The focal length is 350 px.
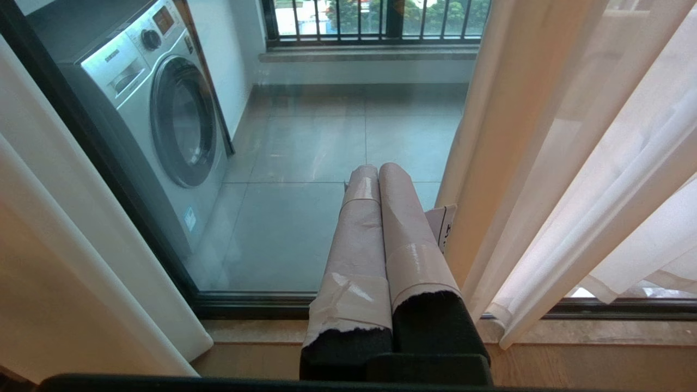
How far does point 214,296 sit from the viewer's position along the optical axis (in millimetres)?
1276

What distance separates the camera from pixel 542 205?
0.74m

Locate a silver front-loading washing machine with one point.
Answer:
[158, 119]

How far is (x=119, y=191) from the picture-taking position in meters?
0.90
